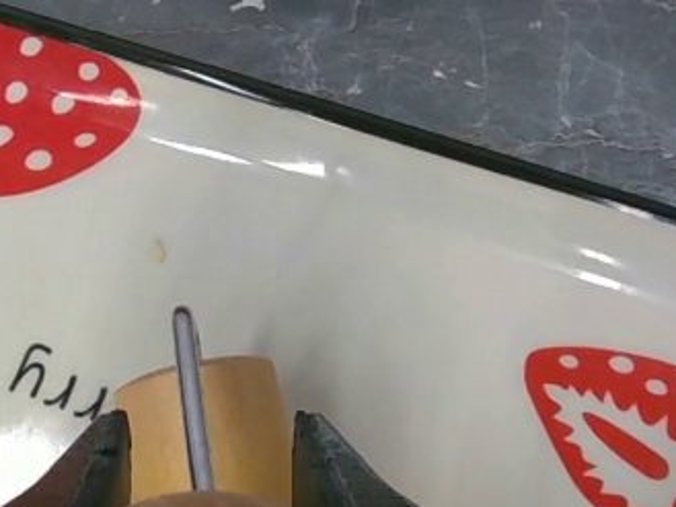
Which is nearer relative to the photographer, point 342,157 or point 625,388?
point 625,388

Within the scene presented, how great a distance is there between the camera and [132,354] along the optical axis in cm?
25.1

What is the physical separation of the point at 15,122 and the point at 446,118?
13.4 cm

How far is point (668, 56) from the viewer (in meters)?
0.288

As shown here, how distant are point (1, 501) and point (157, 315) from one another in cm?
6.9

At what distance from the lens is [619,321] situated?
0.842 feet

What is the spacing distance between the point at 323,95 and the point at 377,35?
26mm

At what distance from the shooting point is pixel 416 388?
249 millimetres

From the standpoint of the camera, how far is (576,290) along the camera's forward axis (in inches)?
10.21

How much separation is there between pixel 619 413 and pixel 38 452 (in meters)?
0.161

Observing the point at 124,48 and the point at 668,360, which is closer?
the point at 668,360

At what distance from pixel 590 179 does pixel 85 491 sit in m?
0.206

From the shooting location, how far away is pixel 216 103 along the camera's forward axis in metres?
0.277

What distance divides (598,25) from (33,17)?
17.7 cm

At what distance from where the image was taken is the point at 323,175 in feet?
0.885

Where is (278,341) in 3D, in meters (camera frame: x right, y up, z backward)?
(-0.018, -0.025, -0.253)

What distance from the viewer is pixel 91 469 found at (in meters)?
0.109

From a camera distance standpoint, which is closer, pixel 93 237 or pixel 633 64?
pixel 93 237

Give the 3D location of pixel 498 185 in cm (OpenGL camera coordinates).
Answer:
(4.5, 1.9, -26.9)

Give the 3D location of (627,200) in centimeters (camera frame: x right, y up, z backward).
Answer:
(8.1, 1.4, -26.7)

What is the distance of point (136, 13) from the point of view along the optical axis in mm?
292
